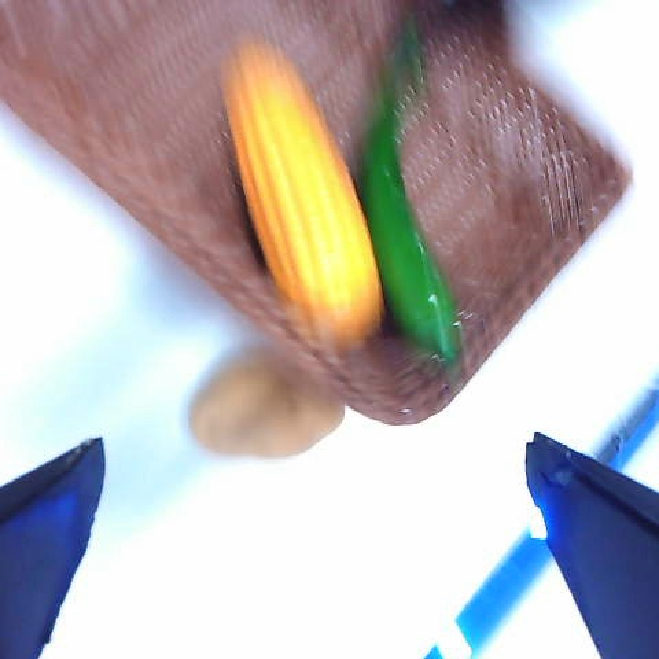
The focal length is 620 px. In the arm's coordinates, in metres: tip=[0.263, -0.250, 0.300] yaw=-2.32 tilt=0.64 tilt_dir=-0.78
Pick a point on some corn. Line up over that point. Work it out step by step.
Corn: pixel (309, 220)
Spot straight below the gripper: (310, 491)
Error right in the image ≈ -0.001 m
Error up in the image ≈ 0.118 m
Image right, in the arm's axes = (cos(yaw), sin(yaw)) = (cos(-2.32), sin(-2.32)) = (-0.681, -0.732)
Image up, in the arm's axes = (-sin(yaw), cos(yaw)) = (0.732, -0.681)
Move = error right × image right + error up × image up = -0.001 × (-0.681, -0.732) + 0.118 × (0.732, -0.681) = (0.087, -0.080) m
Goal = tip + move = (0.263, -0.250) + (0.087, -0.080) = (0.350, -0.330) m
Distance to move = √(0.087² + (-0.080)²) = 0.118 m
Lined up already (within 0.02 m)? 0.118 ≥ 0.02, so no
